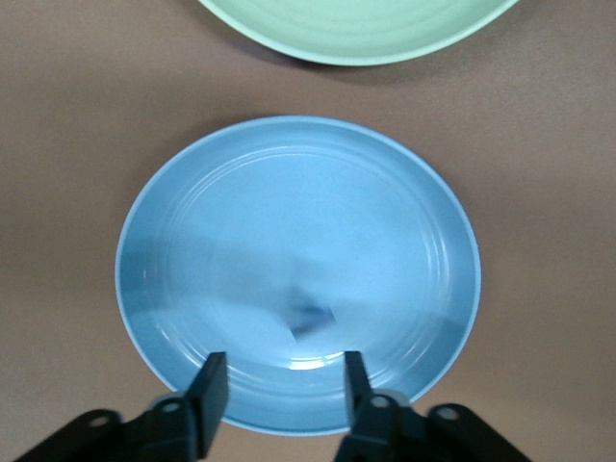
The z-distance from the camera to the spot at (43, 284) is 23 centimetres.
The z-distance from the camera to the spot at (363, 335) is 23 centimetres.
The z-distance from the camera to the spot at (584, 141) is 20 centimetres.
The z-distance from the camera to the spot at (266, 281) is 22 centimetres.
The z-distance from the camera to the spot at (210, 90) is 19 centimetres.
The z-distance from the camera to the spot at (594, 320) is 24 centimetres.
